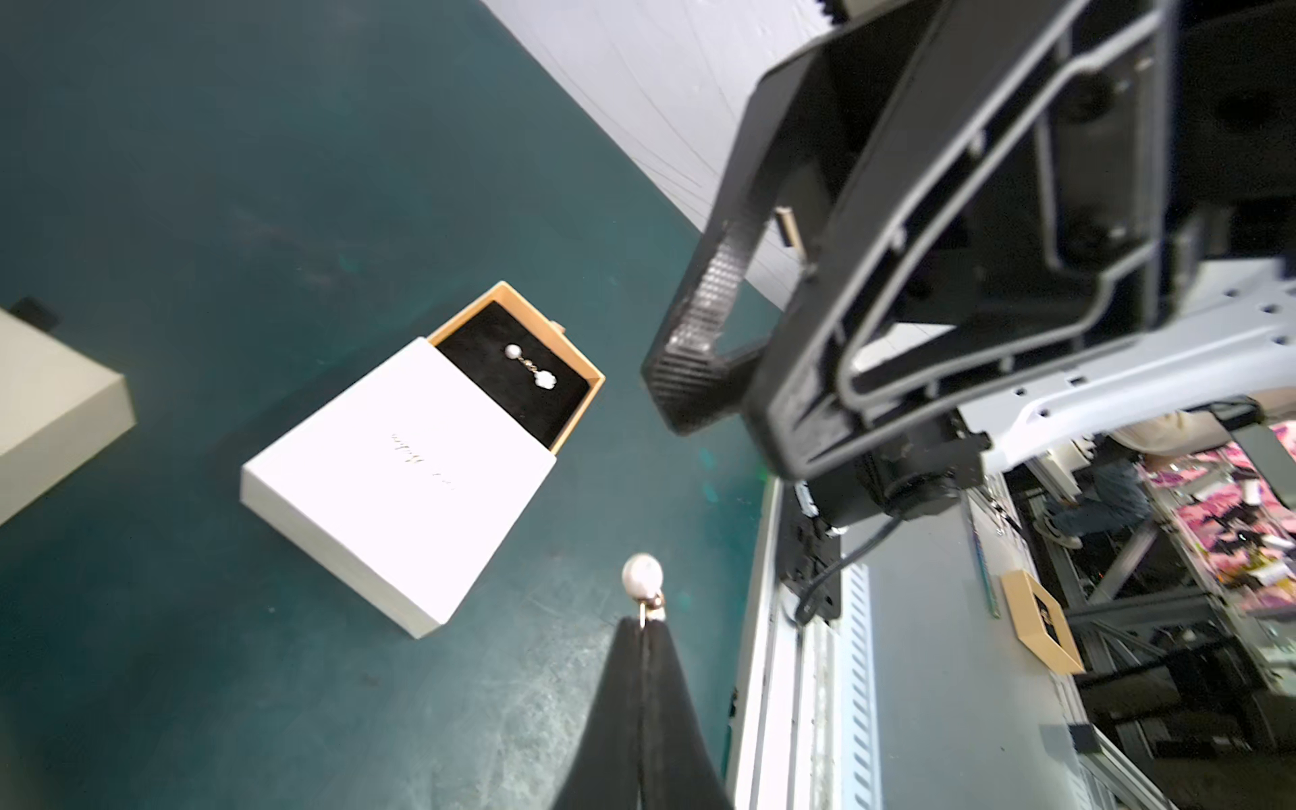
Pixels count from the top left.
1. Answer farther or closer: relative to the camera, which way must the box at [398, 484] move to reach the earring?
Farther
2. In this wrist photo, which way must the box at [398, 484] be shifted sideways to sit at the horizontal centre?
Right
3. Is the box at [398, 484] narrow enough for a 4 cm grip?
No
